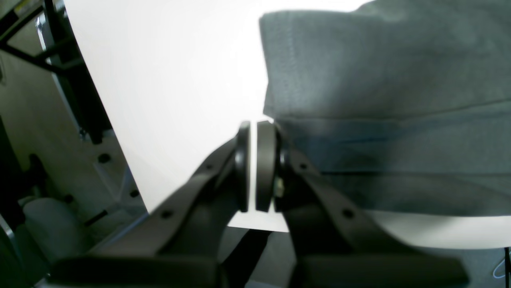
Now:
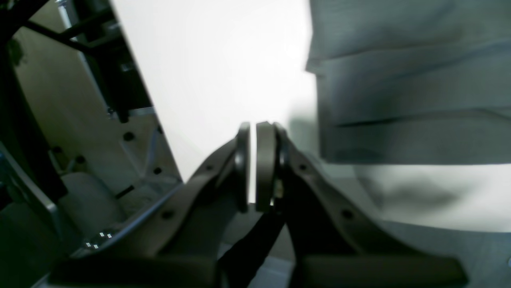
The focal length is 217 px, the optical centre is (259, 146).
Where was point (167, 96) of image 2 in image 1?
[125, 115]
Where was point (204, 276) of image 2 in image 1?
on the gripper
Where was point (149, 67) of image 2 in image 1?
[107, 87]
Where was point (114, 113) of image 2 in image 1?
[86, 135]
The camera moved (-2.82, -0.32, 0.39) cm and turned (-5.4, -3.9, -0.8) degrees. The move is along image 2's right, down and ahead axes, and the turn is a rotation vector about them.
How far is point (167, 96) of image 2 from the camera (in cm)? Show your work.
Same point in image 1: (125, 115)
Lens distortion: small
With the camera's turn undone = (125, 115) rotated by (5.4, 3.9, 0.8) degrees = (143, 94)
Shift in x = 143 - 167 = -24 px
Pixels from centre = 143 - 259 = -116 px
Depth = (focal length × move right - pixels from centre × move ahead) / shift = (217 × (-2.82) - (-116) × 0.39) / (-24) = (-611.94 - (-45.24)) / (-24) = -566.7 / (-24) = 23.6 cm
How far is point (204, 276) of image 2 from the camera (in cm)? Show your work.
Same point in image 1: it moves with the camera, so can't triangulate
Depth ≈ 4.2 cm
